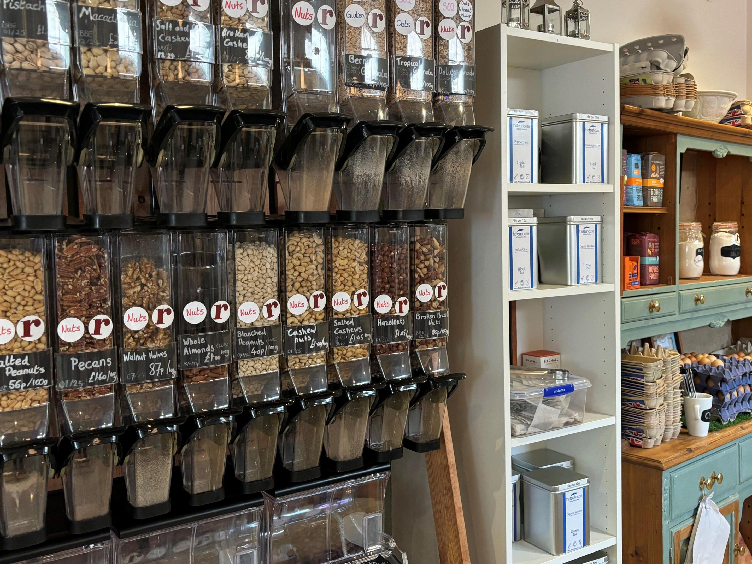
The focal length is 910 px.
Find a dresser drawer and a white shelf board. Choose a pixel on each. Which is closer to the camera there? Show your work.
Dresser drawer: pixel (718, 296), depth ≈ 385.8 cm
White shelf board: pixel (567, 430), depth ≈ 294.6 cm
Comparison: 294.6 < 385.8
Closer to the camera: white shelf board
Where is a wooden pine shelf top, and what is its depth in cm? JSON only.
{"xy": [716, 438], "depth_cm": 357.4}
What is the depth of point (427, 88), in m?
2.427
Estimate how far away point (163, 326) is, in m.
2.114
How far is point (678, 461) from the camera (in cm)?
333.1
